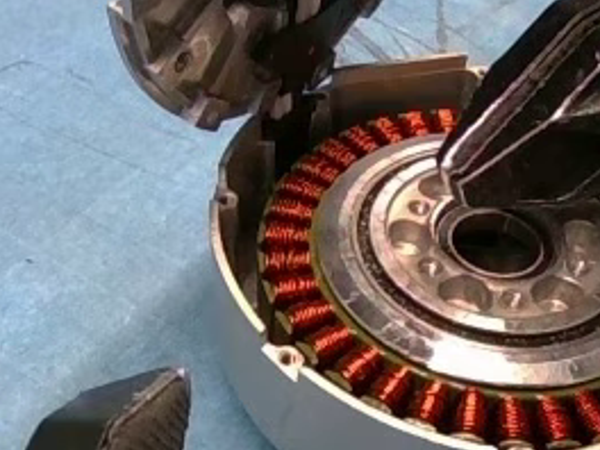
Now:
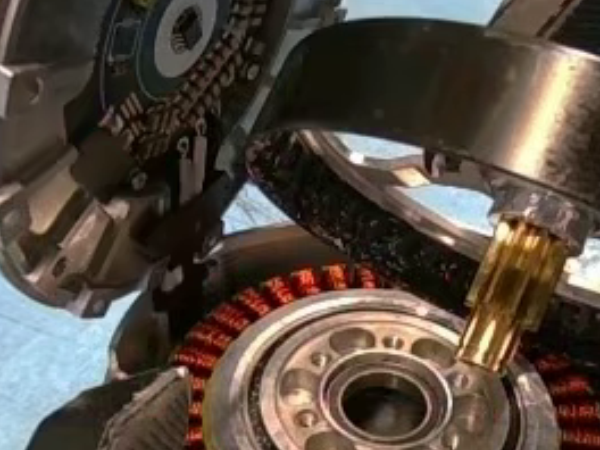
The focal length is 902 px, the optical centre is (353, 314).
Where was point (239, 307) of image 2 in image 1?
[346, 143]
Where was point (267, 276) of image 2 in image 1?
[374, 115]
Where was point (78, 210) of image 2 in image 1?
[202, 4]
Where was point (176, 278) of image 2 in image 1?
[285, 105]
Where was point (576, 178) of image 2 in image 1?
moved
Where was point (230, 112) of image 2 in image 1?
out of view
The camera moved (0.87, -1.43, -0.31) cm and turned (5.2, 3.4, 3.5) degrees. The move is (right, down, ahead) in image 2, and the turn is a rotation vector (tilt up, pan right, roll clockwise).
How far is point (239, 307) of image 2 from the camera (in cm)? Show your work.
Same point in image 1: (346, 143)
Lens distortion: small
With the camera's turn undone = (346, 143) rotated by (-5.2, -3.4, -3.5) degrees = (285, 229)
Shift in y = 229 - 307 = -78 px
Pixels from centre = 229 - 314 = -85 px
Depth = (focal length × move down - pixels from centre × move ahead) / shift = (902 × (-1.43) - (-85) × (-0.31)) / (-78) = (-1289.86 - 26.35) / (-78) = -1316.21 / (-78) = 16.9 cm
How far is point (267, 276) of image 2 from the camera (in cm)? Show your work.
Same point in image 1: (374, 115)
Lens distortion: small
With the camera's turn undone = (374, 115) rotated by (-5.2, -3.4, -3.5) degrees = (311, 200)
Shift in y = 200 - 276 = -76 px
Pixels from centre = 200 - 314 = -114 px
Depth = (focal length × move down - pixels from centre × move ahead) / shift = (902 × (-1.43) - (-114) × (-0.31)) / (-76) = (-1289.86 - 35.34) / (-76) = -1325.2 / (-76) = 17.4 cm
